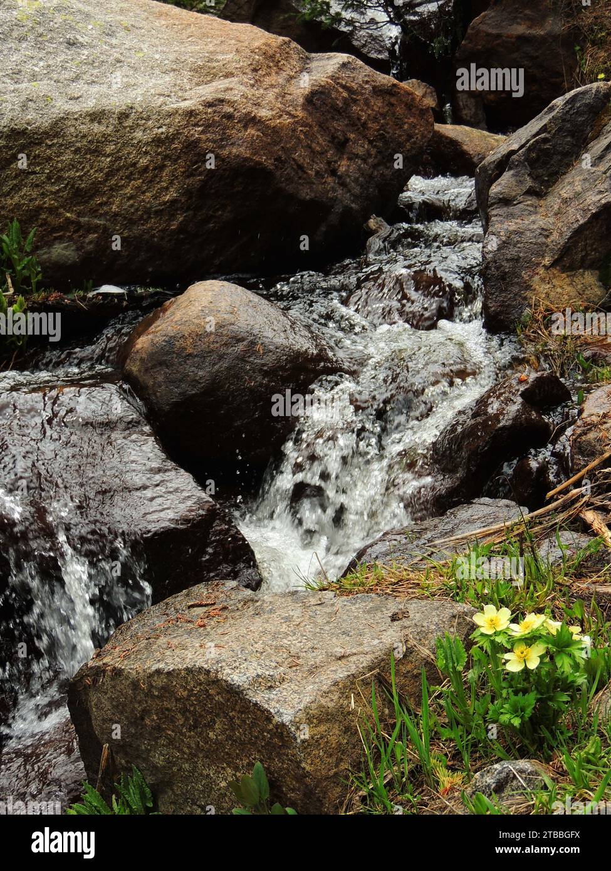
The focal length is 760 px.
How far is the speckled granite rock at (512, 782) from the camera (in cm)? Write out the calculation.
Endpoints: (466, 791), (545, 768)
True span ≈ 22.1 cm
Apparent span = √((545 − 466)² + (791 − 768)²) = 82 px
Depth = focal length × true span ÷ apparent span = 760 × 22.1 ÷ 82 = 204.8 cm
